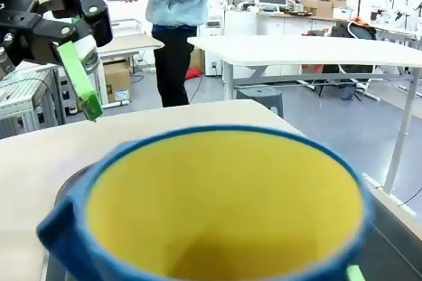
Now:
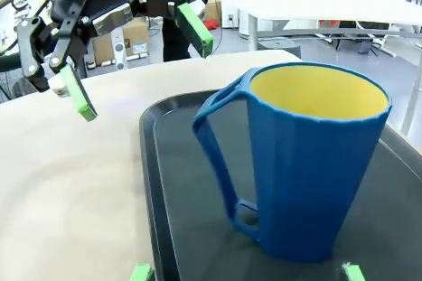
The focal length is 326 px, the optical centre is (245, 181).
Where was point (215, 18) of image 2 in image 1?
[199, 66]
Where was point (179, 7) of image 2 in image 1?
[59, 49]
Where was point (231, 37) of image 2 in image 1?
[214, 85]
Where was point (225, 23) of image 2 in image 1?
[208, 71]
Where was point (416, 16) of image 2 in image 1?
[400, 57]
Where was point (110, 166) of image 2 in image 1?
[19, 252]
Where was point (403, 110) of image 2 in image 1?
[388, 157]
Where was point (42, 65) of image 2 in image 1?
out of view
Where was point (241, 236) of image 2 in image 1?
out of view
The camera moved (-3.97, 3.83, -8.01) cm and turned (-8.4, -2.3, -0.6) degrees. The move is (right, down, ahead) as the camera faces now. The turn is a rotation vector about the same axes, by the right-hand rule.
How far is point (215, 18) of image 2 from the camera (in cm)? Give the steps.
Match in image 1: (199, 66)
Lens distortion: too large to triangulate
Depth ≈ 360.6 cm
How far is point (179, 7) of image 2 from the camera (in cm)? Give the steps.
Match in image 1: (59, 49)
Lens distortion: too large to triangulate
Depth ≈ 20.6 cm
